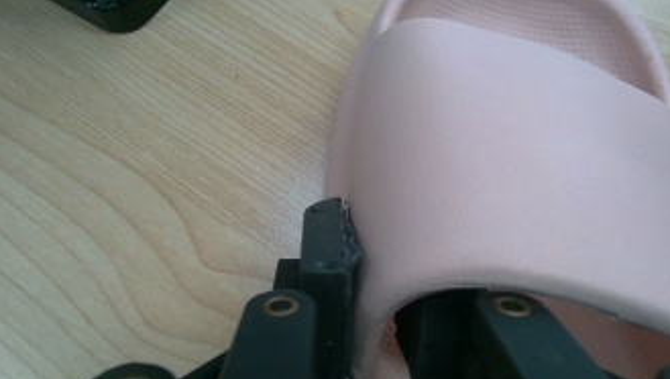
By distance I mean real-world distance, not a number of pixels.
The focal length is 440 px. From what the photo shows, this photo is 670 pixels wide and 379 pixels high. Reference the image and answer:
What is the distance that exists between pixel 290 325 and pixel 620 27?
14.1 centimetres

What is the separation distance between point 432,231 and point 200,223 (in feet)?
0.310

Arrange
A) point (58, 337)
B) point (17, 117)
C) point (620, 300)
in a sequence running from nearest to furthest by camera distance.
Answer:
point (620, 300)
point (58, 337)
point (17, 117)

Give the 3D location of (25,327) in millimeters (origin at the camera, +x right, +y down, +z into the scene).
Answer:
(-96, 43, 133)

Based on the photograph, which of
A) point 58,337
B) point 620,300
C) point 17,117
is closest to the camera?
point 620,300

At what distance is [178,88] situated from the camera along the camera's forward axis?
16.7 cm

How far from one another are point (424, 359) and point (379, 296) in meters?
0.013

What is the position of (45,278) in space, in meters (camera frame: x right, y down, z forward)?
(-0.093, 0.029, 0.139)

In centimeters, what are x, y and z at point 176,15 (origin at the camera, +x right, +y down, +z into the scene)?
(-6.4, -7.0, 17.9)

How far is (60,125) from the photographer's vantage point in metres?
0.159

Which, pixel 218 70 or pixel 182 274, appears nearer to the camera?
pixel 182 274

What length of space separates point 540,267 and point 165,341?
0.111m

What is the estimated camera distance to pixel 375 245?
3.29 inches

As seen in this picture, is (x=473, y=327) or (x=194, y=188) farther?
(x=194, y=188)

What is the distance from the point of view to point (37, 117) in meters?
0.160

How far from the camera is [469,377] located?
7.3 cm

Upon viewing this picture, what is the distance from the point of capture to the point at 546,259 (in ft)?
0.232

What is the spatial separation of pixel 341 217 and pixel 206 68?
10.7cm

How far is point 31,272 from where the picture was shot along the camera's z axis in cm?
14.0

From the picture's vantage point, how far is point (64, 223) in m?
0.146

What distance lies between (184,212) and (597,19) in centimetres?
14.9

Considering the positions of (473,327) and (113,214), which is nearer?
(473,327)

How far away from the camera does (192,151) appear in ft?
0.516
